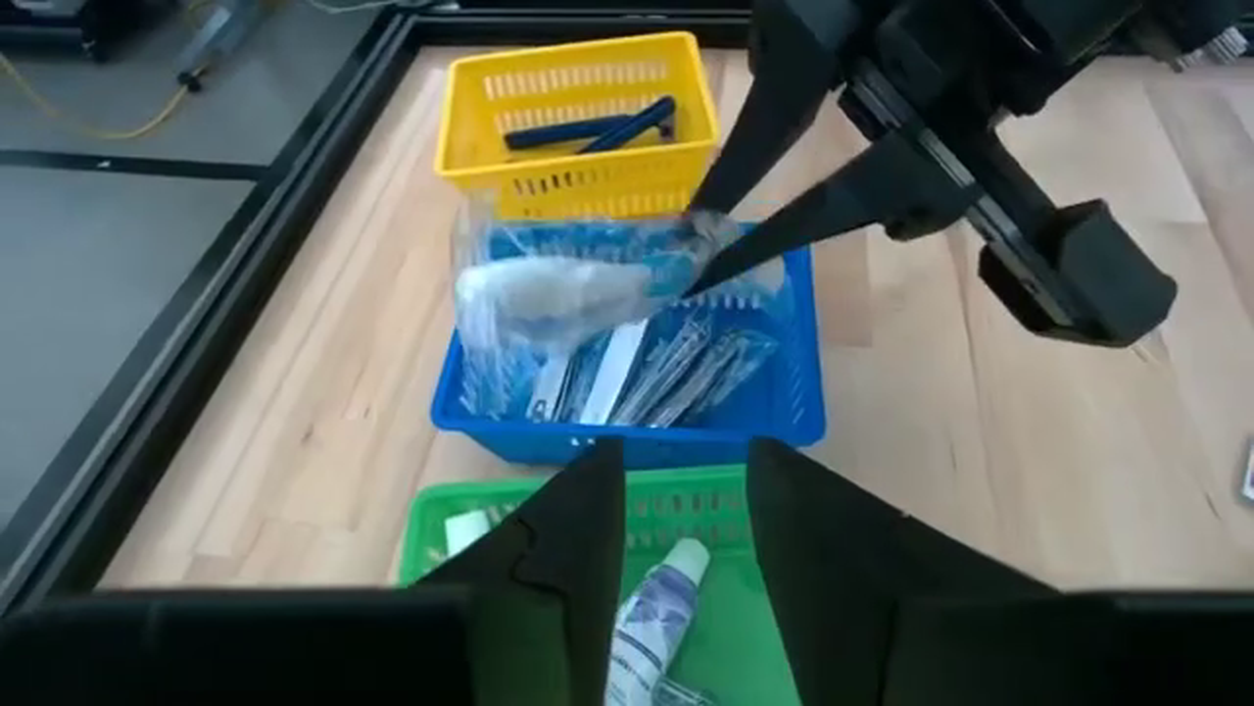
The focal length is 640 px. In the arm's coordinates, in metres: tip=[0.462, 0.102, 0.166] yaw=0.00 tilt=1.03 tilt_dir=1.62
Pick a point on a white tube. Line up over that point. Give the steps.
White tube: pixel (657, 608)
Where the gripper would land: (701, 684)
Gap right in the image ≈ -0.014 m
Gap up in the image ≈ 0.019 m
Image right, in the arm's axes = (cos(yaw), sin(yaw)) = (cos(0.00), sin(0.00)) = (1.000, 0.000)
Image up, in the arm's axes = (-sin(yaw), cos(yaw)) = (0.000, 1.000)
Move = gap right × image right + gap up × image up = -0.014 × (1.000, 0.000) + 0.019 × (0.000, 1.000) = (-0.014, 0.019) m
Goal = tip + move = (0.462, 0.102) + (-0.014, 0.019) = (0.448, 0.121) m
Length of the move = √((-0.014)² + 0.019²) = 0.024 m
Lined up to begin with (within 0.02 m)? 0.024 ≥ 0.02, so no
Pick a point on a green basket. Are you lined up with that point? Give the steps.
Green basket: pixel (434, 530)
Where the gripper would land: (701, 684)
Gap right in the image ≈ -0.092 m
Gap up in the image ≈ 0.042 m
Image right, in the arm's axes = (cos(yaw), sin(yaw)) = (cos(0.00), sin(0.00)) = (1.000, 0.000)
Image up, in the arm's axes = (-sin(yaw), cos(yaw)) = (0.000, 1.000)
Move = gap right × image right + gap up × image up = -0.092 × (1.000, 0.000) + 0.042 × (0.000, 1.000) = (-0.092, 0.042) m
Goal = tip + move = (0.462, 0.102) + (-0.092, 0.042) = (0.370, 0.144) m
Length of the move = √((-0.092)² + 0.042²) = 0.101 m
Lined up (within 0.02 m)? 0.101 ≥ 0.02, so no
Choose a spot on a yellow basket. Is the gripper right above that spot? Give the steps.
Yellow basket: pixel (481, 89)
Where the gripper would land: (701, 684)
Gap right in the image ≈ -0.116 m
Gap up in the image ≈ 0.334 m
Image right, in the arm's axes = (cos(yaw), sin(yaw)) = (cos(0.00), sin(0.00)) = (1.000, 0.000)
Image up, in the arm's axes = (-sin(yaw), cos(yaw)) = (0.000, 1.000)
Move = gap right × image right + gap up × image up = -0.116 × (1.000, 0.000) + 0.334 × (0.000, 1.000) = (-0.116, 0.334) m
Goal = tip + move = (0.462, 0.102) + (-0.116, 0.334) = (0.346, 0.436) m
Length of the move = √((-0.116)² + 0.334²) = 0.354 m
Lined up (within 0.02 m)? 0.354 ≥ 0.02, so no
